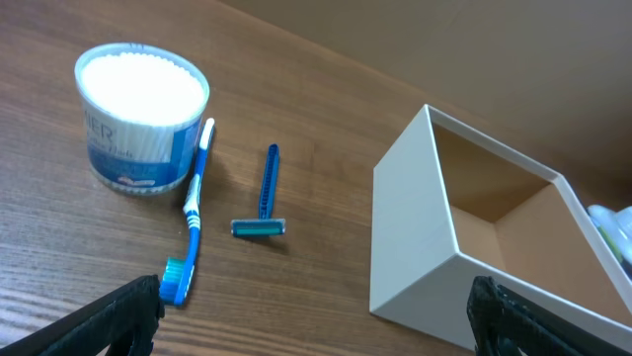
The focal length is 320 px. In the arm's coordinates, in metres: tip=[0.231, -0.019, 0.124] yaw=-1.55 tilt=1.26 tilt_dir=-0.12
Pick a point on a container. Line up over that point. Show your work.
Container: at (139, 151)
Going straight down, the gripper lands: below the picture
Offset right in the picture ≈ -0.090 m
Offset up in the picture ≈ 0.120 m
Picture right, in the arm's axes = (cos(yaw), sin(yaw)) = (cos(-1.55), sin(-1.55)) = (0.021, -1.000)
Picture up, in the arm's axes = (-sin(yaw), cos(yaw)) = (1.000, 0.021)
Move = offset right * picture right + offset up * picture up = -0.090 * (0.021, -1.000) + 0.120 * (1.000, 0.021) = (0.118, 0.093) m
Goal = tip + move = (0.231, -0.019) + (0.118, 0.093) = (0.349, 0.074) m
Length of the move = sqrt(0.118^2 + 0.093^2) = 0.150 m
Lined up already (within 0.02 m)? 0.150 >= 0.02, so no
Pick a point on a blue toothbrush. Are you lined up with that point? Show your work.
Blue toothbrush: at (179, 271)
Going straight down, the gripper lands: below the picture
Offset right in the picture ≈ -0.042 m
Offset up in the picture ≈ 0.065 m
Picture right, in the arm's axes = (cos(yaw), sin(yaw)) = (cos(-1.55), sin(-1.55)) = (0.021, -1.000)
Picture up, in the arm's axes = (-sin(yaw), cos(yaw)) = (1.000, 0.021)
Move = offset right * picture right + offset up * picture up = -0.042 * (0.021, -1.000) + 0.065 * (1.000, 0.021) = (0.064, 0.043) m
Goal = tip + move = (0.231, -0.019) + (0.064, 0.043) = (0.295, 0.024) m
Length of the move = sqrt(0.064^2 + 0.043^2) = 0.077 m
Lined up (within 0.02 m)? 0.077 >= 0.02, so no
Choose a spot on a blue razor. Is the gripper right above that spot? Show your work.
Blue razor: at (264, 226)
Going straight down, the gripper lands: below the picture
Offset right in the picture ≈ 0.009 m
Offset up in the picture ≈ 0.110 m
Picture right, in the arm's axes = (cos(yaw), sin(yaw)) = (cos(-1.55), sin(-1.55)) = (0.021, -1.000)
Picture up, in the arm's axes = (-sin(yaw), cos(yaw)) = (1.000, 0.021)
Move = offset right * picture right + offset up * picture up = 0.009 * (0.021, -1.000) + 0.110 * (1.000, 0.021) = (0.110, -0.007) m
Goal = tip + move = (0.231, -0.019) + (0.110, -0.007) = (0.341, -0.026) m
Length of the move = sqrt(0.110^2 + (-0.007)^2) = 0.110 m
Lined up (within 0.02 m)? 0.110 >= 0.02, so no
